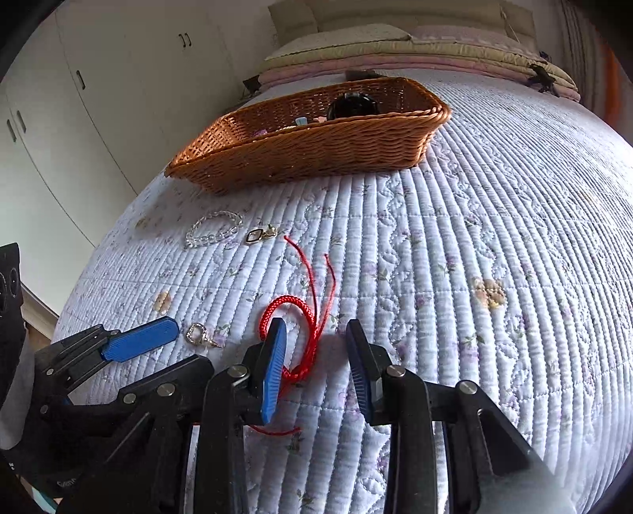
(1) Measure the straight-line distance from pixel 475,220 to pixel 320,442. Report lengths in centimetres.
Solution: Approx. 17.3 cm.
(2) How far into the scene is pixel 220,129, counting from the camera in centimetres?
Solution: Approx. 30.2 cm.
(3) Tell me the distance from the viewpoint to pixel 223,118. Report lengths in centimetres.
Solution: Approx. 30.6 cm.
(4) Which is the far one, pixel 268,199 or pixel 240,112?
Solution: Pixel 240,112.
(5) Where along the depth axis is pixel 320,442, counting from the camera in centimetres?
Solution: Approx. 9.2 cm.
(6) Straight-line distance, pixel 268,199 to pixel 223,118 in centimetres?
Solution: Approx. 20.5 cm.
